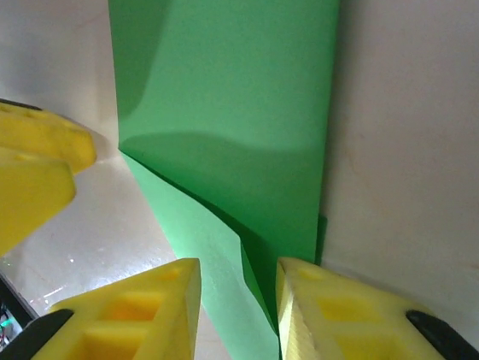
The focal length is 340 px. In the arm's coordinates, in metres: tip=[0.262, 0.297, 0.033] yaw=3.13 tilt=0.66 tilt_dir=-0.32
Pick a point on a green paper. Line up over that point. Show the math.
Green paper: pixel (215, 244)
Where the gripper would land: (273, 246)
Error right in the picture ≈ -0.024 m
Error up in the picture ≈ -0.008 m
Picture right, in the arm's axes = (cos(yaw), sin(yaw)) = (cos(3.13), sin(3.13)) = (-1.000, 0.012)
Picture up, in the arm's axes = (-sin(yaw), cos(yaw)) = (-0.012, -1.000)
Move = error right × picture right + error up × picture up = -0.024 × (-1.000, 0.012) + (-0.008) × (-0.012, -1.000) = (0.024, 0.008) m
Target = tip + move = (0.262, 0.297) + (0.024, 0.008) = (0.286, 0.305) m
Length of the move = √(0.024² + 0.008²) = 0.025 m
Lined up before moving (within 0.02 m)? 0.025 ≥ 0.02, so no
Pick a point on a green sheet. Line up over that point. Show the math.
Green sheet: pixel (223, 34)
Where the gripper would land: (273, 246)
Error right in the picture ≈ -0.022 m
Error up in the picture ≈ 0.065 m
Picture right, in the arm's axes = (cos(yaw), sin(yaw)) = (cos(3.13), sin(3.13)) = (-1.000, 0.012)
Picture up, in the arm's axes = (-sin(yaw), cos(yaw)) = (-0.012, -1.000)
Move = error right × picture right + error up × picture up = -0.022 × (-1.000, 0.012) + 0.065 × (-0.012, -1.000) = (0.021, -0.065) m
Target = tip + move = (0.262, 0.297) + (0.021, -0.065) = (0.283, 0.232) m
Length of the move = √(0.021² + (-0.065)²) = 0.068 m
Lined up before moving (within 0.02 m)? 0.068 ≥ 0.02, so no
